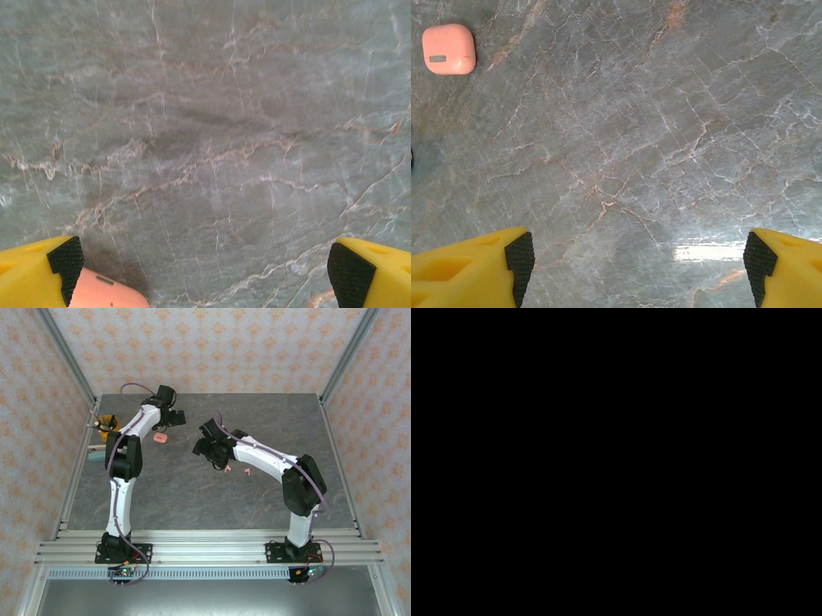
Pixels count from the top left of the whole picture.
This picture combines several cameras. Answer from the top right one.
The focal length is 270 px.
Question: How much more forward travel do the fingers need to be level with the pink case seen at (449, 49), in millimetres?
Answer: 185 millimetres

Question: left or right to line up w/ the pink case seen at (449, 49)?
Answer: Left

